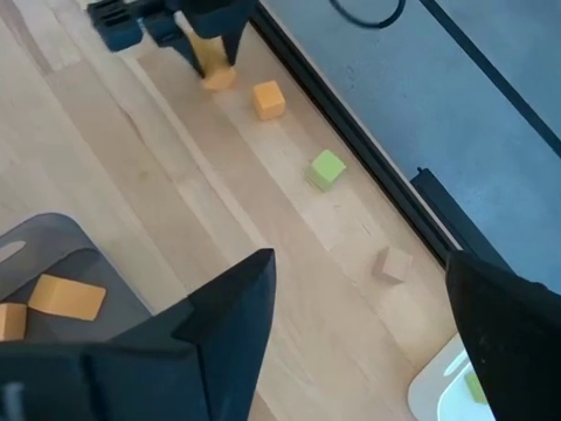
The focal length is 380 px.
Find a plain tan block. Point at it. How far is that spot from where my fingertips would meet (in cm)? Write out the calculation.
Where the fingertips would meet: at (359, 275), depth ≈ 10.9 cm
Plain tan block: at (70, 298), depth ≈ 33.7 cm
Ahead = object depth - fingertip depth = 33.7 - 10.9 = 22.8 cm
Right of the fingertips ≈ -23.6 cm
Down from the fingertips ≈ 6.0 cm
Straight-line distance = sqrt(ahead^2 + right^2 + down^2) = sqrt(22.8^2 + (-23.6)^2 + 6.0^2) = 33.4 cm
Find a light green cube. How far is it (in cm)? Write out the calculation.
Position in the image: (327, 167)
Edge pixels: (315, 183), (336, 155)
Size in the image = sqrt((336 - 315)^2 + (183 - 155)^2) = 35 px
True size ≈ 3.9 cm
Depth = focal length * true size / size in the image = 380 * 3.9 / 35 = 42.3 cm
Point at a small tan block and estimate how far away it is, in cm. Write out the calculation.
Position in the image: (268, 94)
Edge pixels: (264, 83), (273, 117)
Size in the image = sqrt((273 - 264)^2 + (117 - 83)^2) = 35 px
True size ≈ 3.9 cm
Depth = focal length * true size / size in the image = 380 * 3.9 / 35 = 42.3 cm
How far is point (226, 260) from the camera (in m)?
0.396
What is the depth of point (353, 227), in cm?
43.6
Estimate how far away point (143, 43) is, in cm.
44.8
